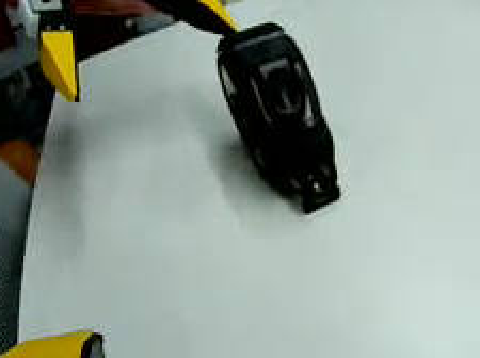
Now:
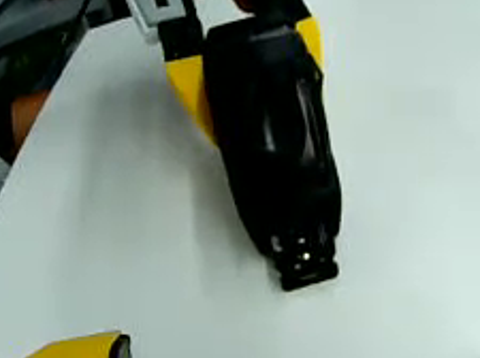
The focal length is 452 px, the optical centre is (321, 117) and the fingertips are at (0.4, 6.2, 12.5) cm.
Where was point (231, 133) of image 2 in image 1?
[254, 108]
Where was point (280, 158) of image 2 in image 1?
[293, 118]
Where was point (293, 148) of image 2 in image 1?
[299, 109]
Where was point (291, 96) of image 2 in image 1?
[293, 74]
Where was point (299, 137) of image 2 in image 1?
[302, 102]
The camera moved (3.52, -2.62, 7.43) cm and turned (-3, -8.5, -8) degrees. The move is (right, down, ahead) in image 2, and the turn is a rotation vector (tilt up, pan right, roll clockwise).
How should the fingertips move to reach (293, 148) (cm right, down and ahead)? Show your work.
Same point in image 1: (299, 109)
Lens distortion: small
With the camera's turn undone = (299, 109) rotated by (3, 8.5, 8) degrees = (369, 87)
Parallax in x = 369 - 293 = 76 px
Pixels from centre = 369 - 321 = 48 px
Depth = (focal length * move right - pixels from centre * move ahead) / parallax = (452 * 3.52 - 48 * 7.43) / 76 = (1591.04 - 356.64) / 76 = 1234.4 / 76 = 16.2 cm
Right of the camera = (x - centre x) * depth / focal length = (293 - 321) * 16.2 / 452 = -1.0 cm
Down from the camera = (y - centre y) * depth / focal length = (148 - 117) * 16.2 / 452 = 1.1 cm
From the fingertips = (right, down, depth) - fingertips = (-1.0, 1.1, 16.2) - (0.4, 6.2, 12.5) = (-1.4, -5.1, 3.7) cm
If I closed now, would that point be between the fingertips? no
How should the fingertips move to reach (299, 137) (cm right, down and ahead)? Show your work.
Same point in image 1: (302, 102)
Lens distortion: small
With the camera's turn undone = (302, 102) rotated by (3, 8.5, 8) degrees = (373, 80)
Parallax in x = 373 - 299 = 74 px
Pixels from centre = 373 - 321 = 52 px
Depth = (focal length * move right - pixels from centre * move ahead) / parallax = (452 * 3.52 - 52 * 7.43) / 74 = (1591.04 - 386.36) / 74 = 1204.68 / 74 = 16.3 cm
Right of the camera = (x - centre x) * depth / focal length = (299 - 321) * 16.3 / 452 = -0.8 cm
Down from the camera = (y - centre y) * depth / focal length = (137 - 117) * 16.3 / 452 = 0.7 cm
From the fingertips = (right, down, depth) - fingertips = (-0.8, 0.7, 16.3) - (0.4, 6.2, 12.5) = (-1.2, -5.5, 3.8) cm
If I closed now, would that point be between the fingertips? no
